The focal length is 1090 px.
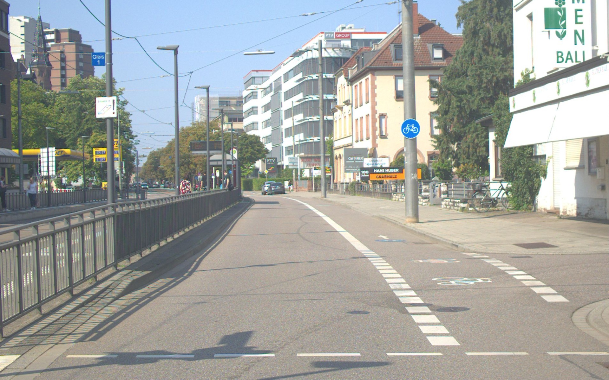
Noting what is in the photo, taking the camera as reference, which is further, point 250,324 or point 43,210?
point 43,210

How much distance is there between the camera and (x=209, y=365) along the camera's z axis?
876 cm

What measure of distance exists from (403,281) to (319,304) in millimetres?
2586

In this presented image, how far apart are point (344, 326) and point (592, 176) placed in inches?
839

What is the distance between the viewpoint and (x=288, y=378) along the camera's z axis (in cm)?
822

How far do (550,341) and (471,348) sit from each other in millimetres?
850

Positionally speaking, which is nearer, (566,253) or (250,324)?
(250,324)

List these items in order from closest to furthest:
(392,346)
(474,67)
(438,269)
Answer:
1. (392,346)
2. (438,269)
3. (474,67)

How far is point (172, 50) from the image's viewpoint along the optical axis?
2720 cm

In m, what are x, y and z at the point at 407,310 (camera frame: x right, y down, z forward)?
(1.15, 1.37, 11.98)

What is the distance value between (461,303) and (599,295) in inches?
71.6

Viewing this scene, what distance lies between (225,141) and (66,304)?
1606 inches

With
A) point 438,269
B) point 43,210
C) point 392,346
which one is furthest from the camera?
point 43,210

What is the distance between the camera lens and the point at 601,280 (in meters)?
14.7

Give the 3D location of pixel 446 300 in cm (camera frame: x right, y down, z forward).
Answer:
(171, 136, 1296)

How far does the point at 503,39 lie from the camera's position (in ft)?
191

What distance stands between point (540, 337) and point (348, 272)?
6491mm

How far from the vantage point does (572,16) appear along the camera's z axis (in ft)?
94.3

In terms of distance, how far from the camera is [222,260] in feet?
63.7

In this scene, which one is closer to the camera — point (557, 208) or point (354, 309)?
point (354, 309)

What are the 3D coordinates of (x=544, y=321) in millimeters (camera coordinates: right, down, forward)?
(2513, 1395, 11292)

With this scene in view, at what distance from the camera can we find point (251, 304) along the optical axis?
1278 centimetres

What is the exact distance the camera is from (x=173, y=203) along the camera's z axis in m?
22.1
